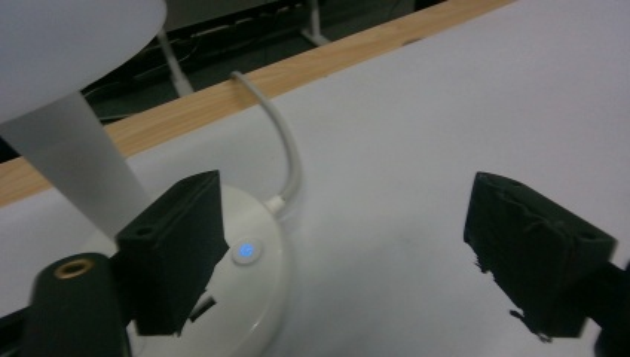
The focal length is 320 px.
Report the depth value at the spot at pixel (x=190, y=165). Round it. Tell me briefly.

The spot at pixel (x=190, y=165) lies at roughly 0.26m from the camera.

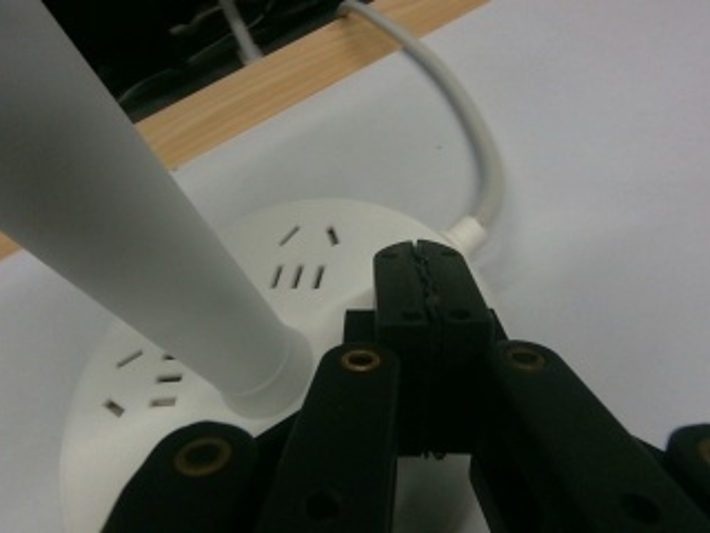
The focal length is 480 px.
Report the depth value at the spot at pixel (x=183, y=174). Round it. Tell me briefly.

The spot at pixel (x=183, y=174) lies at roughly 0.23m from the camera.

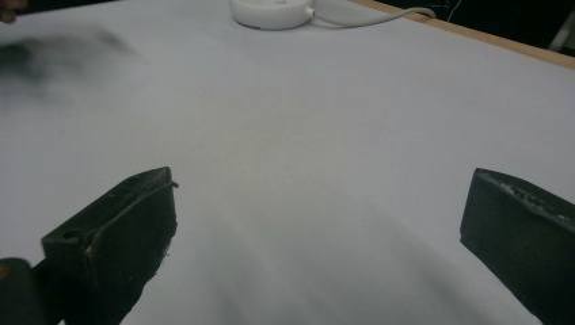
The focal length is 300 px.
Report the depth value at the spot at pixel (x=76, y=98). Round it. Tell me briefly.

The spot at pixel (x=76, y=98) lies at roughly 0.26m from the camera.

